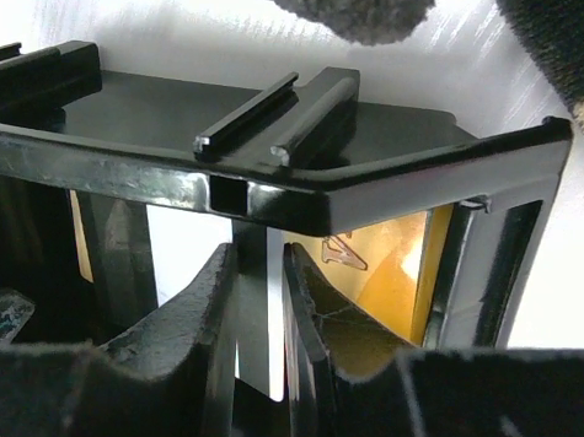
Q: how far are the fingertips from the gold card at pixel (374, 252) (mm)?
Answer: 37
